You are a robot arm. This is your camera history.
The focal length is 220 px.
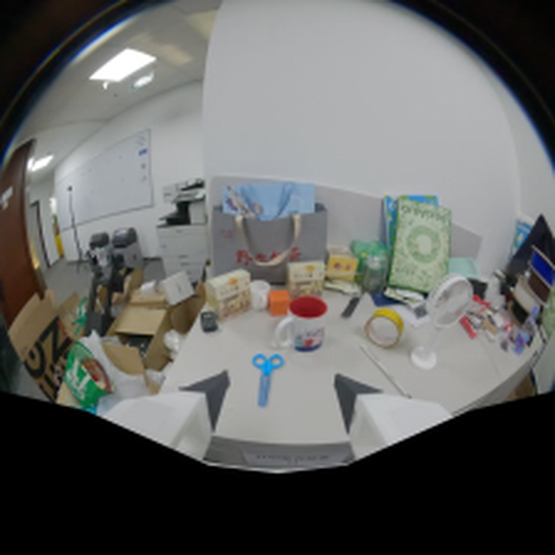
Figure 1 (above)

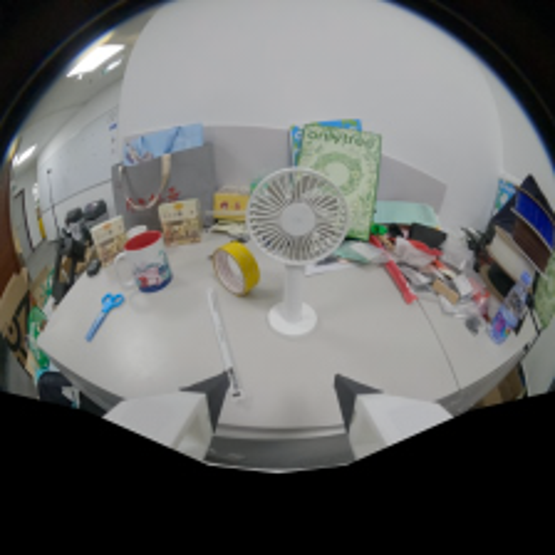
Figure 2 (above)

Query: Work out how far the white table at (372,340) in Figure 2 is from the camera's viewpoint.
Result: ~28.4 centimetres
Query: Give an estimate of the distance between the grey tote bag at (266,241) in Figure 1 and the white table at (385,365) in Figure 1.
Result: ~42.4 centimetres
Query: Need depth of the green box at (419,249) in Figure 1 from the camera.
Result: ~57.5 centimetres
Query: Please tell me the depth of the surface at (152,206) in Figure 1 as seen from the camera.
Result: ~263.0 centimetres
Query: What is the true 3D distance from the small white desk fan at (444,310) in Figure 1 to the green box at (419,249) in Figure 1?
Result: ~33.5 centimetres
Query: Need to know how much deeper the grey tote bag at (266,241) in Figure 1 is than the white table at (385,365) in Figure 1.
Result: ~18.3 centimetres
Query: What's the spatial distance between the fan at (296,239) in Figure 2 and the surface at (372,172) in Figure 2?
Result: ~36.6 centimetres
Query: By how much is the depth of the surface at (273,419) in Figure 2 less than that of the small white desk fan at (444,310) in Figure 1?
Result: 11.6 centimetres
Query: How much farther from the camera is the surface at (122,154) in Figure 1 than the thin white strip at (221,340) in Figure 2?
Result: 188.3 centimetres
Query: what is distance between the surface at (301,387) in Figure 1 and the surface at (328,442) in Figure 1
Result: ~12.4 centimetres
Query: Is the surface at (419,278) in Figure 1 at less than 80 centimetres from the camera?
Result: yes
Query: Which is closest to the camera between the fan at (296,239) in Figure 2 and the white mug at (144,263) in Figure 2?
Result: the fan
